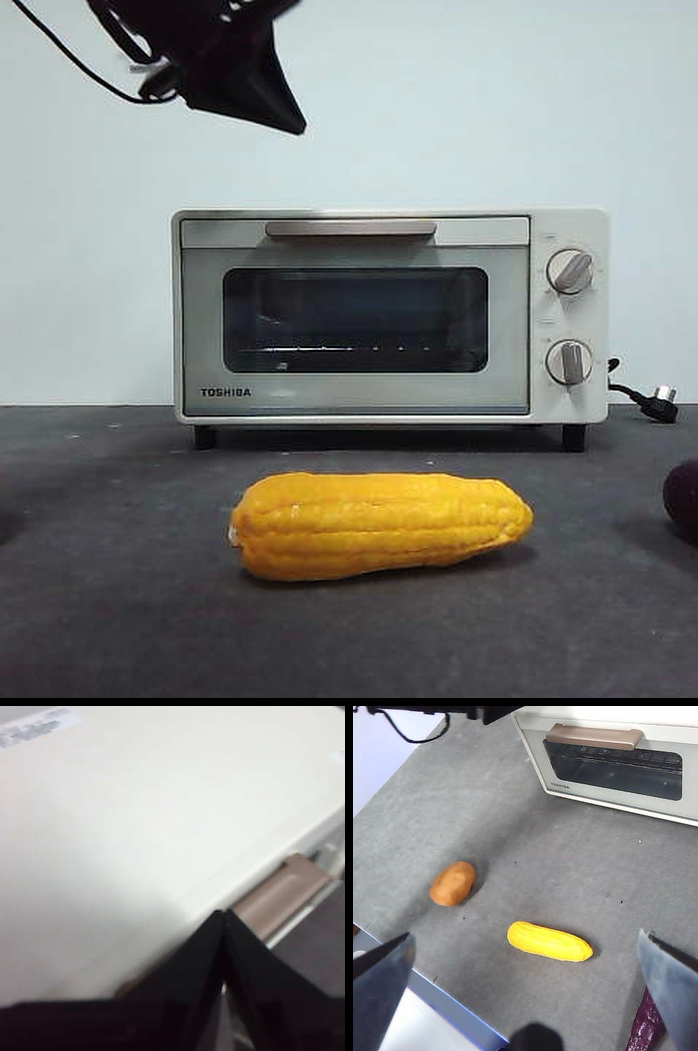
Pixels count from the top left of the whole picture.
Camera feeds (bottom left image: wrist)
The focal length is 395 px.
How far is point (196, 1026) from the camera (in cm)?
8.2
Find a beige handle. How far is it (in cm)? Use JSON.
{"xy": [285, 903], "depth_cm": 22.1}
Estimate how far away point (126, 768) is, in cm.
26.7
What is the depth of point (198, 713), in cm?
31.8
